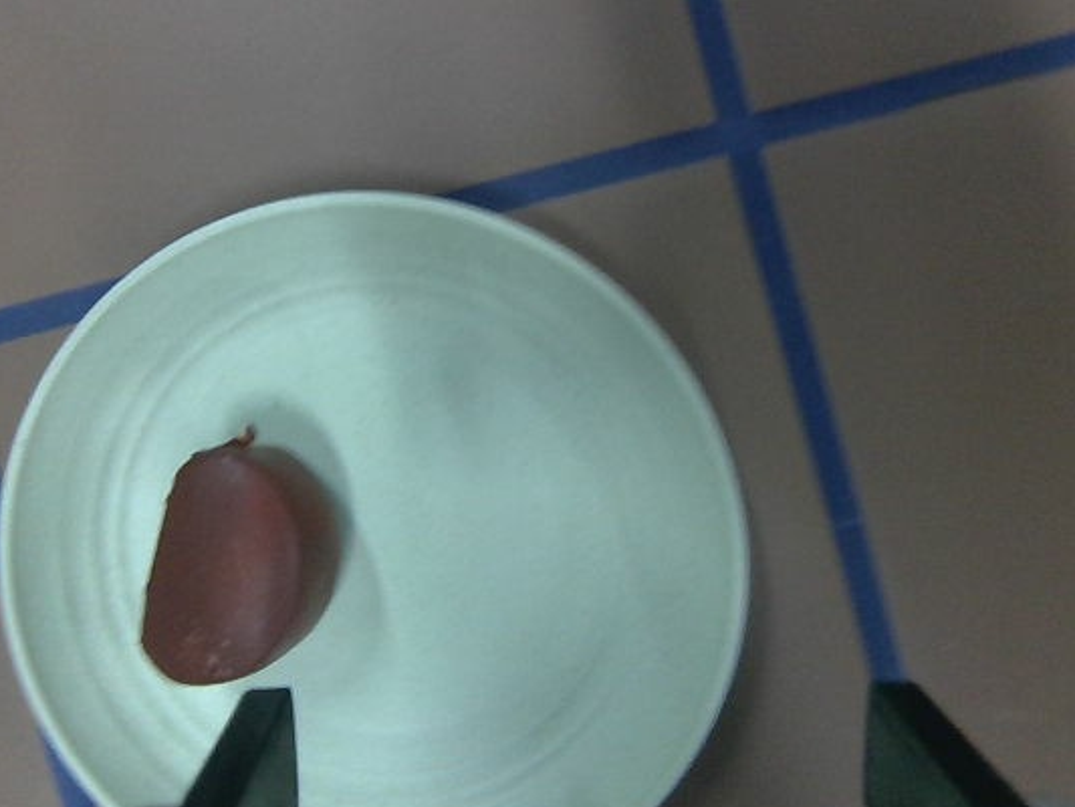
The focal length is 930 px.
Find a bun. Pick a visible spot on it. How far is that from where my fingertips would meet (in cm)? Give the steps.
Where the fingertips would meet: pixel (573, 707), depth ~ 16.0 cm
Bun: pixel (224, 565), depth ~ 23.2 cm
Forward = object depth - fingertip depth = 23.2 - 16.0 = 7.2 cm
Right of the fingertips ~ -8.2 cm
Down from the fingertips ~ -0.9 cm
Straight-line distance = sqrt(forward**2 + right**2 + down**2) = sqrt(7.2**2 + (-8.2)**2 + (-0.9)**2) = 10.9 cm
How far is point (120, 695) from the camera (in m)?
0.264
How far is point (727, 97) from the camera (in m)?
0.267
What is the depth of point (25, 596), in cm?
25.3
